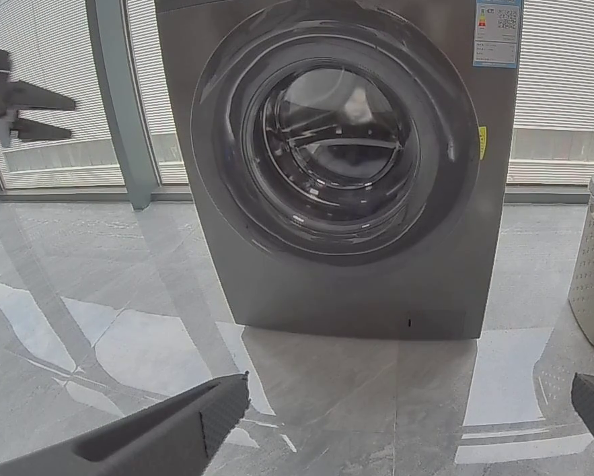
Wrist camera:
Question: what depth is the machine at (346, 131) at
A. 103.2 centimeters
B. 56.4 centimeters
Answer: B. 56.4 centimeters

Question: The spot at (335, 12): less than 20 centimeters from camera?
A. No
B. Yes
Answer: A. No

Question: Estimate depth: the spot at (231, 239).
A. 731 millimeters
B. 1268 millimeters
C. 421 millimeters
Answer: A. 731 millimeters

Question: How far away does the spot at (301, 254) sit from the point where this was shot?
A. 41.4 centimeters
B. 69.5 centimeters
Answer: B. 69.5 centimeters

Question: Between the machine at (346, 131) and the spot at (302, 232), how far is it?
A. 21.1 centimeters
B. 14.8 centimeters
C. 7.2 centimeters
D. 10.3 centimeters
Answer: A. 21.1 centimeters

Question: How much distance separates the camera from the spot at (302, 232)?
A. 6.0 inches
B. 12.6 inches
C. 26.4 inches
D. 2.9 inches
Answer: C. 26.4 inches

